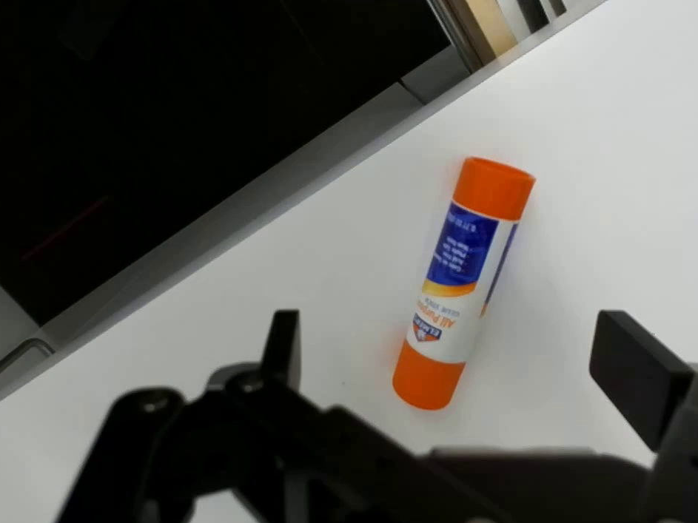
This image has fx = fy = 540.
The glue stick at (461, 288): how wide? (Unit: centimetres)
Probably around 2.5 centimetres.
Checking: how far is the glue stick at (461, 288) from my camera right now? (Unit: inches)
It's roughly 7.8 inches from the lens.
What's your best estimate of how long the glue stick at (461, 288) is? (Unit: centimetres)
10.1 centimetres end to end.
